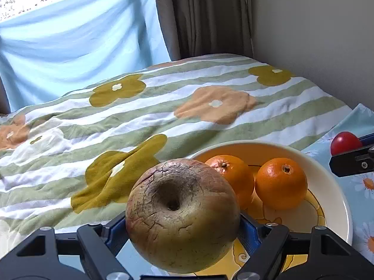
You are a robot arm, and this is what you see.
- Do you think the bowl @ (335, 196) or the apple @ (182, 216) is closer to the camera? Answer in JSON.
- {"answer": "apple"}
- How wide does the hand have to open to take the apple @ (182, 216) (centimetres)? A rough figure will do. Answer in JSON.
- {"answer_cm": 6}
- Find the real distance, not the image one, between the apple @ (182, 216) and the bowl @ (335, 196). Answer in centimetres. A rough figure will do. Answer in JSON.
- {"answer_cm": 19}
